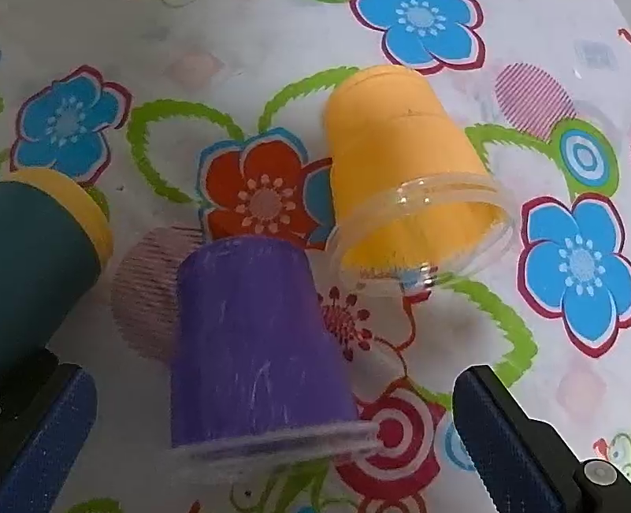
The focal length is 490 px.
**Question:** Between the blurred purple cup located at (258, 346) and the tipped orange cup located at (404, 180), what's the distance? Reply in plain English.
**Answer:** The distance from the blurred purple cup located at (258, 346) to the tipped orange cup located at (404, 180) is 7.2 centimetres.

**Question:** Between pixel (558, 85) and pixel (325, 429), what's the distance? Reply in plain English.
**Answer:** The distance from pixel (558, 85) to pixel (325, 429) is 24.8 centimetres.

**Question:** Between pixel (628, 285) and pixel (52, 420), what's the distance? Reply in plain English.
**Answer:** The distance from pixel (628, 285) to pixel (52, 420) is 25.9 centimetres.

**Question:** Between pixel (389, 429) and pixel (285, 363), what's the distance? Reply in plain English.
**Answer:** The distance from pixel (389, 429) to pixel (285, 363) is 7.9 centimetres.

**Question:** What's the z-distance of the tipped orange cup located at (404, 180) from the camera? Reply in plain English.
**Answer:** Along the camera's viewing axis, the tipped orange cup located at (404, 180) is 15.9 centimetres out.

